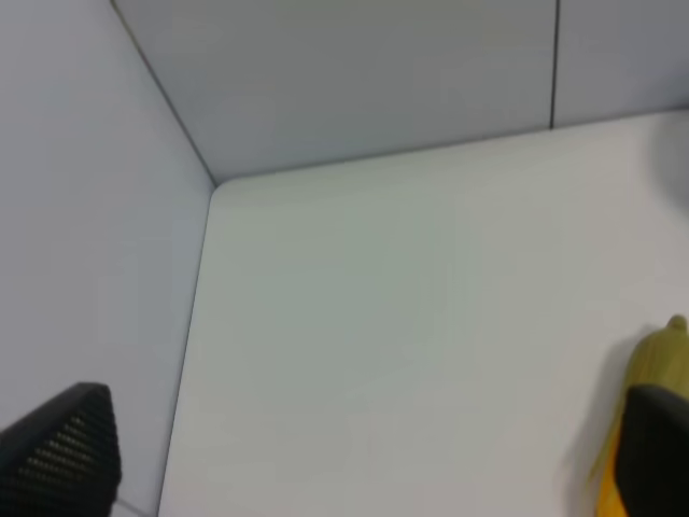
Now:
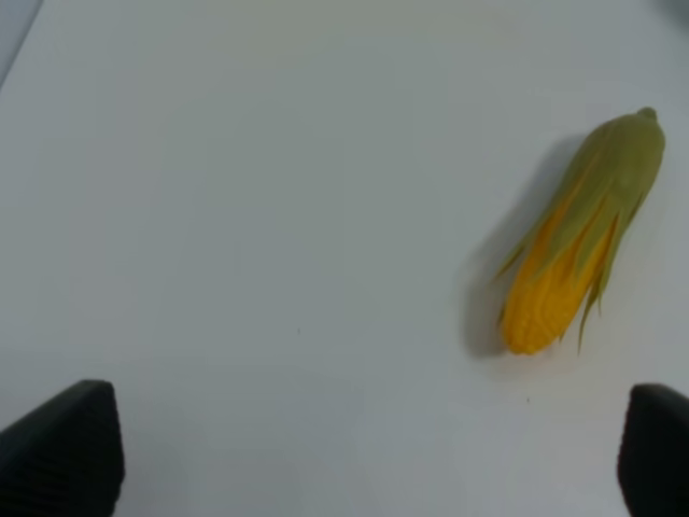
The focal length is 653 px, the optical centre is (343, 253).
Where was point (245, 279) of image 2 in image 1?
out of view
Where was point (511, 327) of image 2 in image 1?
out of view
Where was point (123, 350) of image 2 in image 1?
out of view
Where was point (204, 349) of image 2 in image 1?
out of view
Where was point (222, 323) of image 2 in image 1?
out of view
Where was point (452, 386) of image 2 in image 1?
out of view
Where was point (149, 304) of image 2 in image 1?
out of view
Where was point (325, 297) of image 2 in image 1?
out of view
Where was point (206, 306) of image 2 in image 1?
out of view
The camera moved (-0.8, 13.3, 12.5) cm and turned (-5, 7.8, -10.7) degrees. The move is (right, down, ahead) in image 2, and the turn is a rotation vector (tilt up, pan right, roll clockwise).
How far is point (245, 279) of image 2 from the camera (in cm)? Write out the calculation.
Match in image 1: out of view, so can't triangulate
Depth by eye ≈ 32.7 cm
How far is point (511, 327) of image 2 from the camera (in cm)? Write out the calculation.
Match in image 1: out of view, so can't triangulate
Depth by eye ≈ 28.3 cm
